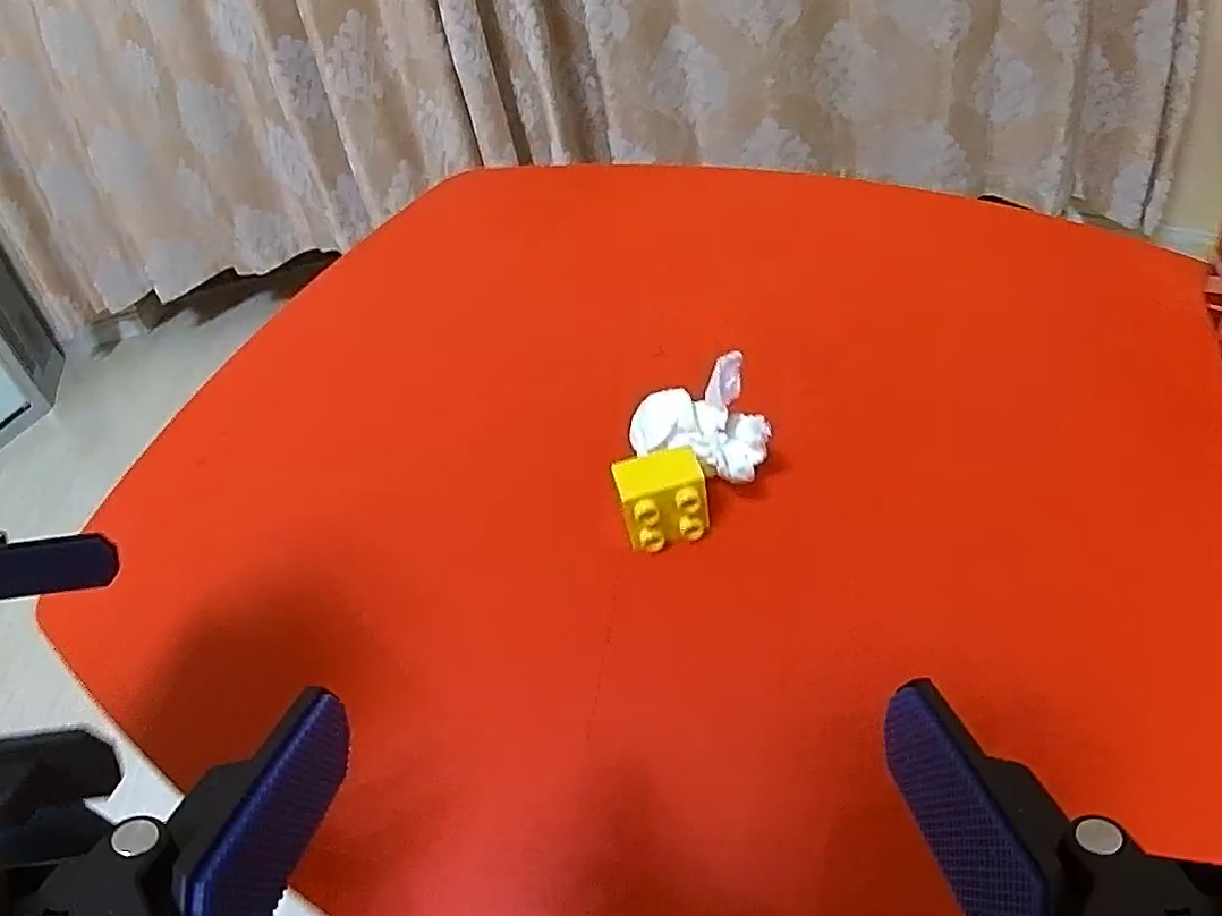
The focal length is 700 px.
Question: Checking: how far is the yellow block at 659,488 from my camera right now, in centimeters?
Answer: 24.9

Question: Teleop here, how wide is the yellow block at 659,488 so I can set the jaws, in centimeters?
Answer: 3.1

